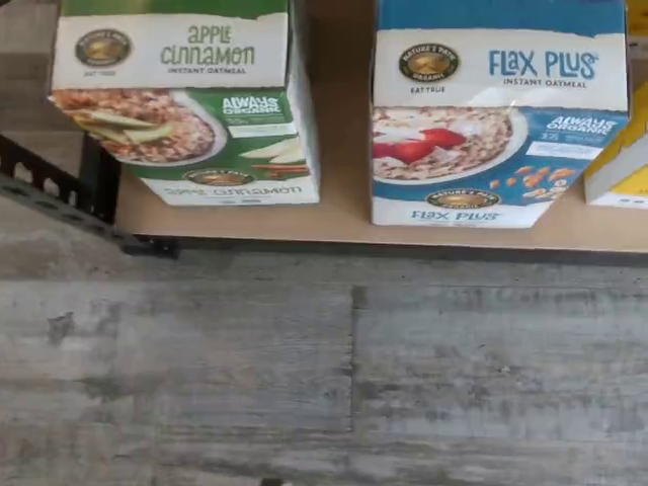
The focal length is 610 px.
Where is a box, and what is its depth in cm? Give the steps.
Pixel: (498, 101)
Endpoints: (373, 113), (627, 113)
Apparent span = 627 - 373 = 254 px
Real span ≈ 12.1 cm
Depth = focal length × real span / apparent span = 610 × 12.1 / 254 = 29.1 cm
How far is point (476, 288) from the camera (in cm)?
56.1
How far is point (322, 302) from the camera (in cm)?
57.0
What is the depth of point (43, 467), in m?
0.569
